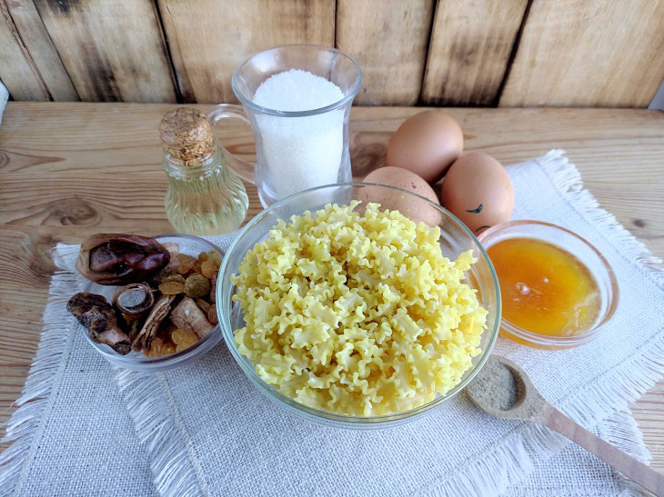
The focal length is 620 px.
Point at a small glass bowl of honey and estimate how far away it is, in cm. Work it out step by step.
Location: (549, 284)
Endpoints: (498, 224), (595, 337)
Size in pixels = sqrt((595 - 498)^2 + (337 - 224)^2) = 149 px
Physical size ≈ 8.5 cm
Depth = focal length * physical size / size in pixels = 620 * 8.5 / 149 = 35.4 cm
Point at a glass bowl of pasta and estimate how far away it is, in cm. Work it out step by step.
Location: (358, 305)
Endpoints: (216, 292), (498, 319)
Size in pixels = sqrt((498 - 216)^2 + (319 - 292)^2) = 283 px
Physical size ≈ 13.2 cm
Depth = focal length * physical size / size in pixels = 620 * 13.2 / 283 = 28.9 cm
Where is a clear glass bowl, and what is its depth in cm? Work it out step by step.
Location: (342, 196)
Endpoints: (216, 286), (498, 289)
Size in pixels = sqrt((498 - 216)^2 + (289 - 286)^2) = 282 px
Physical size ≈ 15.2 cm
Depth = focal length * physical size / size in pixels = 620 * 15.2 / 282 = 33.4 cm
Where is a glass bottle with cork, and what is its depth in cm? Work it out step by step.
Location: (198, 177)
Endpoints: (176, 109), (217, 233)
Size in pixels = sqrt((217 - 176)^2 + (233 - 109)^2) = 131 px
Physical size ≈ 7.9 cm
Depth = focal length * physical size / size in pixels = 620 * 7.9 / 131 = 37.4 cm
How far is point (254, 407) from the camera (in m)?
0.314
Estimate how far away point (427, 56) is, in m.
0.444
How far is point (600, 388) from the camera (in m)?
0.326
